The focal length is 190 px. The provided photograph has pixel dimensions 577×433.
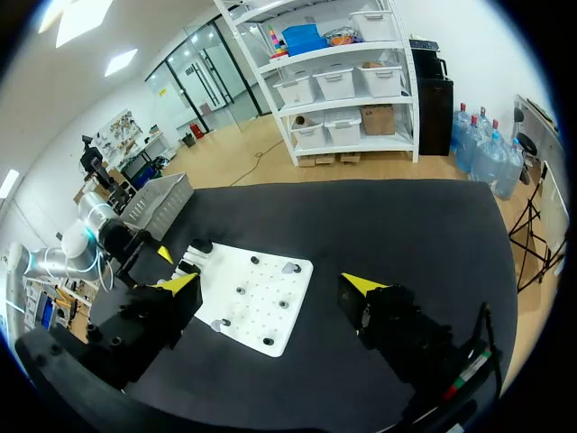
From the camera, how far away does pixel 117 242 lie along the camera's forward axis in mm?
291

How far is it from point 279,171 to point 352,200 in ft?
5.164

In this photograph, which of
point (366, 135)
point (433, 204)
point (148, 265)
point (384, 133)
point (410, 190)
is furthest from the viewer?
point (366, 135)

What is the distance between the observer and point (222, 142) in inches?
123.48

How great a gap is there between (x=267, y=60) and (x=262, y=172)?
1139 millimetres

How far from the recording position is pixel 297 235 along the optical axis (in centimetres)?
33.6

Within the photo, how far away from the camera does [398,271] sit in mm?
222

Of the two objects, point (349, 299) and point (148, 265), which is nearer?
point (349, 299)

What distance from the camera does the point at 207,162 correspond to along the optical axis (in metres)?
2.763

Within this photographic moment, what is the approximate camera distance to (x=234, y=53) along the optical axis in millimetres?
2433

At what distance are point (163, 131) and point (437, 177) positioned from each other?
5113mm

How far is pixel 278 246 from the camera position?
1.102ft

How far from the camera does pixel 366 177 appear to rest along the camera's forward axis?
1386 millimetres

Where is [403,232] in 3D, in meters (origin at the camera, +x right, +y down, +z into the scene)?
(0.203, 0.035, 0.256)

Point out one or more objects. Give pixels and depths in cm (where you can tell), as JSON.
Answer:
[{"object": "box", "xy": [160, 193]}, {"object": "board", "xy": [271, 329], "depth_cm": 23.5}]

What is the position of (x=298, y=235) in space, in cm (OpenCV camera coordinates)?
(3.9, 4.5, 33.5)

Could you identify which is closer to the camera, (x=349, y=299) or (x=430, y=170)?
(x=349, y=299)

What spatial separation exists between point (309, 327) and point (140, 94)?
5.182 metres
